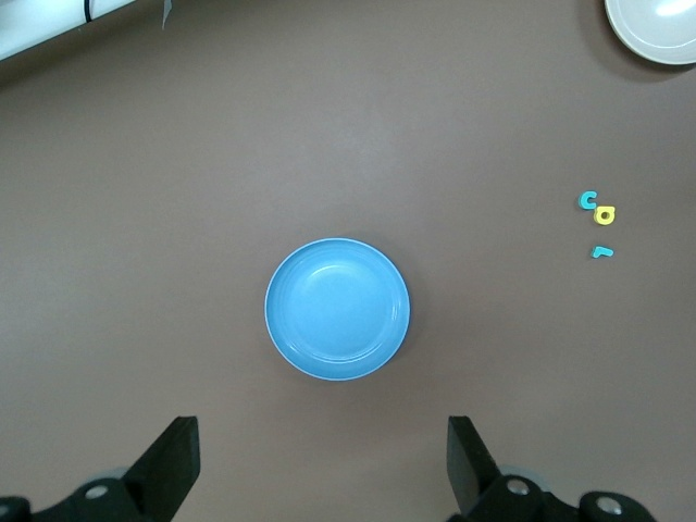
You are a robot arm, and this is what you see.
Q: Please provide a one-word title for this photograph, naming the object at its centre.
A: Plate
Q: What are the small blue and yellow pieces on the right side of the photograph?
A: Toy letters
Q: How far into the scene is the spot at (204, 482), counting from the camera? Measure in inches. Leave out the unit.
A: 24.8
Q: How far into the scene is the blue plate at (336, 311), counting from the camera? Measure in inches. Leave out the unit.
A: 23.2
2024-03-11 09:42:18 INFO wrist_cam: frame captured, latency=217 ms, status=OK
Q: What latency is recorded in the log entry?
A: 217 ms
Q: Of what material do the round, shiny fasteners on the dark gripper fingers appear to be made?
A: Metal
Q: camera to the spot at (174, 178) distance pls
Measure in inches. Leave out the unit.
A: 23.0
